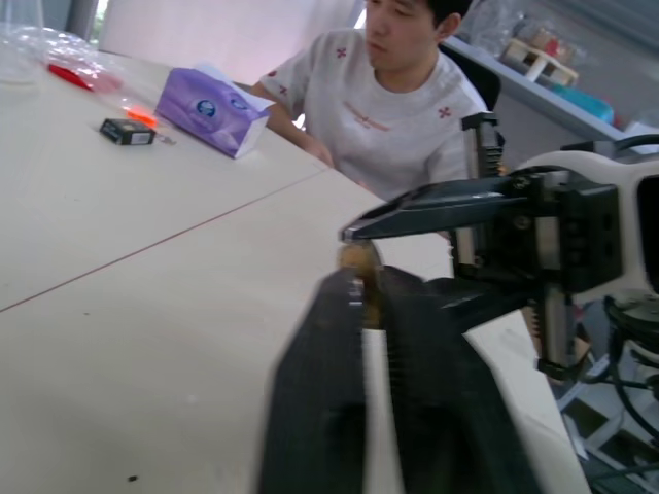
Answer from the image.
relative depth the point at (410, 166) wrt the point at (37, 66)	451 millimetres
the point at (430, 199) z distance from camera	123 millimetres
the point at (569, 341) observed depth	148 millimetres
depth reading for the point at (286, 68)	966 millimetres
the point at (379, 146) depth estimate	876 millimetres
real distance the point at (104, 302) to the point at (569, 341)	231 millimetres
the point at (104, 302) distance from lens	229 millimetres
